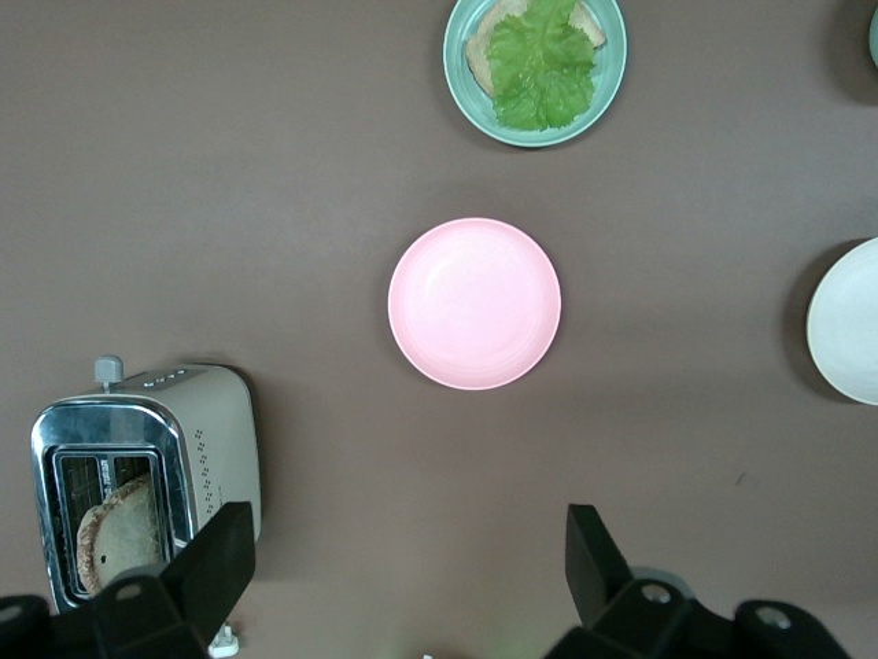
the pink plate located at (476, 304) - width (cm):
20.3
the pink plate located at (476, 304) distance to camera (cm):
63.5
